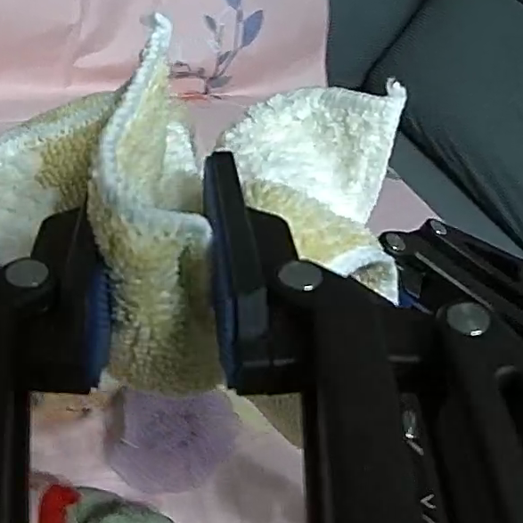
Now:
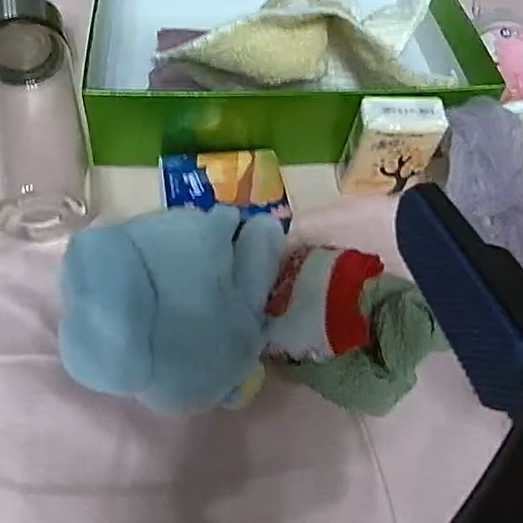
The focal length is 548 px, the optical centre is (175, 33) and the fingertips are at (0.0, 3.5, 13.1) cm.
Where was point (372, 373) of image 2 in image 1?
out of view
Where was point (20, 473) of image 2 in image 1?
out of view
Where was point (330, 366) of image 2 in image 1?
out of view
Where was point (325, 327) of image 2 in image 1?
out of view
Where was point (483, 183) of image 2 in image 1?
[159, 422]
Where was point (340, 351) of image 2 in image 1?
out of view
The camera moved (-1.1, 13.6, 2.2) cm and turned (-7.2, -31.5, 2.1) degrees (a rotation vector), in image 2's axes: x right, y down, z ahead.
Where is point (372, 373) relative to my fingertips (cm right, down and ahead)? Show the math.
Match in image 1: out of view, so can't triangulate
Depth by eye ≈ 20.5 cm
Right of the camera ≈ 9.1 cm
Down from the camera ≈ 15.7 cm
Offset = (right, down, depth) − fingertips = (9.1, 15.7, 20.5) − (0.0, 3.5, 13.1) = (9.1, 12.2, 7.4) cm
Between the fingers? no
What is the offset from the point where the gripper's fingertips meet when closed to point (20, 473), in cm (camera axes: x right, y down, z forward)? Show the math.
Match in image 1: out of view, so can't triangulate
Depth by eye ≈ 18.8 cm
Right of the camera ≈ -7.3 cm
Down from the camera ≈ 20.8 cm
Offset = (right, down, depth) − fingertips = (-7.3, 20.8, 18.8) − (0.0, 3.5, 13.1) = (-7.3, 17.3, 5.7) cm
Between the fingers? no
